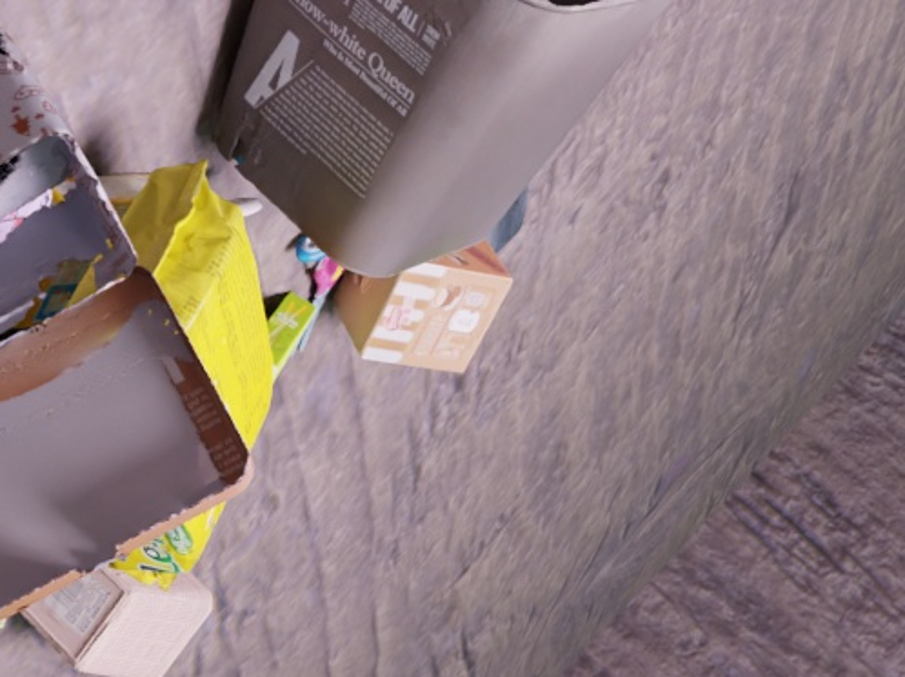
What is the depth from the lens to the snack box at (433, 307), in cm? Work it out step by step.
Edges: (332, 293), (507, 293)
Actual span parallel to the image plane ≈ 13.4 cm
Span in pixels = 507 - 332 = 175 px
Focal length ≈ 1670 px
Depth = focal length * actual span / span in pixels = 1670 * 13.4 / 175 = 127.9 cm
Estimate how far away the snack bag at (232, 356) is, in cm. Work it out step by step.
Edges: (186, 162), (170, 585)
Actual span parallel to the image plane ≈ 24.6 cm
Span in pixels = sqrt((186 - 170)^2 + (585 - 162)^2) = 423 px
Depth = focal length * actual span / span in pixels = 1670 * 24.6 / 423 = 97.1 cm
